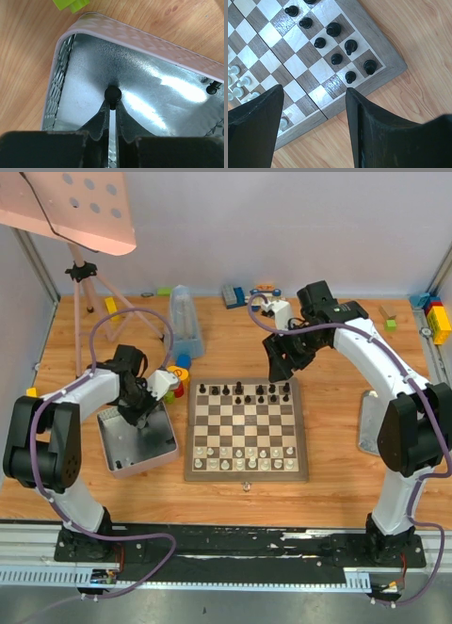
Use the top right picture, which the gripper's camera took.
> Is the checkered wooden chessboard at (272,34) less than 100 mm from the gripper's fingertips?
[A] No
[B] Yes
[A]
